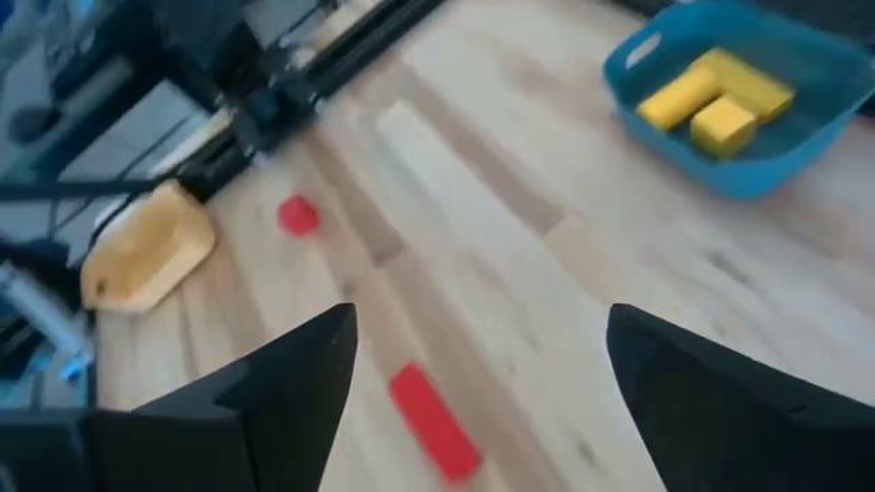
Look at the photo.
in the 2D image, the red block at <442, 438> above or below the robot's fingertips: below
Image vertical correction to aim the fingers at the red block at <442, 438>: down
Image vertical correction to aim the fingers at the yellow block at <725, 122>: up
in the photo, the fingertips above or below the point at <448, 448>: above
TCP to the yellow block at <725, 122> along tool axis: 239 millimeters
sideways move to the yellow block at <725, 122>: right: 197 millimeters
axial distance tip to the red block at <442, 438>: 155 millimeters
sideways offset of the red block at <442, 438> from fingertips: left: 11 millimeters
